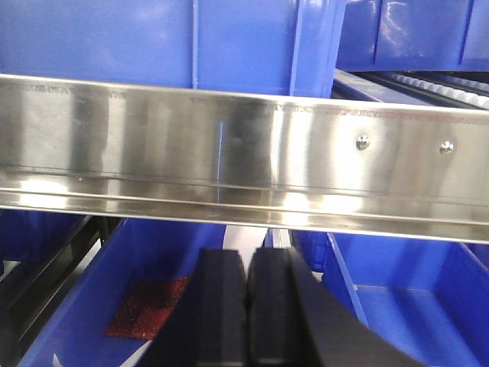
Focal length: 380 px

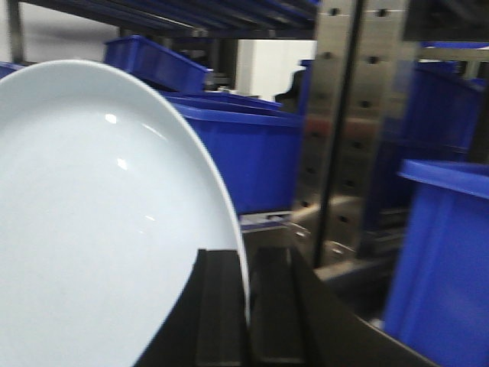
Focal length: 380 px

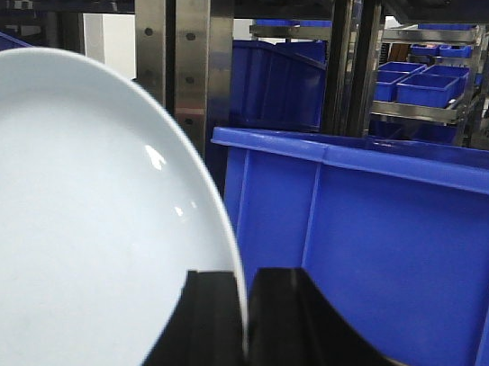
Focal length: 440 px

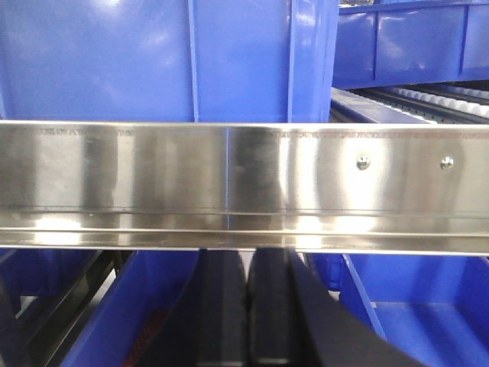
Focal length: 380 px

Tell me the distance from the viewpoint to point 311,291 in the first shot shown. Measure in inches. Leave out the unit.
3.5
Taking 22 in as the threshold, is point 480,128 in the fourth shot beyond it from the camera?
no
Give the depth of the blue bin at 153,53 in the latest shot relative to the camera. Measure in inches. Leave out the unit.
10.7
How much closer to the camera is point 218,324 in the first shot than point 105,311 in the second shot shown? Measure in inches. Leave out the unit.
3.5
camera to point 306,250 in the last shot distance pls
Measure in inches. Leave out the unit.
11.2
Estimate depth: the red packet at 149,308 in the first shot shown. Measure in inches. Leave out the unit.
32.5
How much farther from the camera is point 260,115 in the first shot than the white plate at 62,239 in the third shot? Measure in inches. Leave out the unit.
3.7
